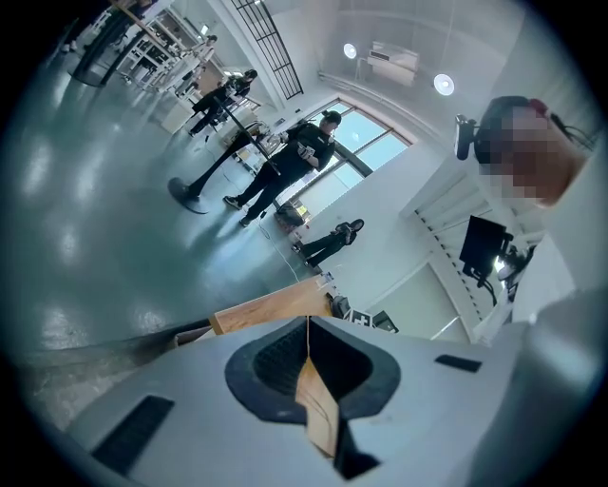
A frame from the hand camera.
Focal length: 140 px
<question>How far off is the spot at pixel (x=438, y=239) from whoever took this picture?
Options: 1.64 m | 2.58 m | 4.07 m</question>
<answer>2.58 m</answer>
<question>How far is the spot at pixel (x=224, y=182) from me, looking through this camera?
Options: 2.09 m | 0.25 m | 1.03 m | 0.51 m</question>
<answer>2.09 m</answer>
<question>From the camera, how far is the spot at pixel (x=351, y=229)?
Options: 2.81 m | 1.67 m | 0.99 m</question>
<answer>2.81 m</answer>
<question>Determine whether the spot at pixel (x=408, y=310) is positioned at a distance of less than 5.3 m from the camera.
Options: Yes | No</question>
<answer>Yes</answer>
